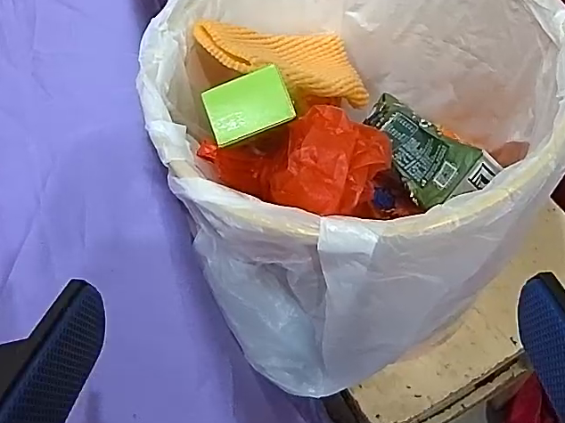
The side of the image the green box at column 253, row 102 must move toward to reach the white bag at column 441, row 21 is the right.
Sliding the white bag at column 441, row 21 over to the green box at column 253, row 102 would move it in the image in this vertical direction: down.
In distance from the camera, the white bag at column 441, row 21 compared with the green box at column 253, row 102 is farther.
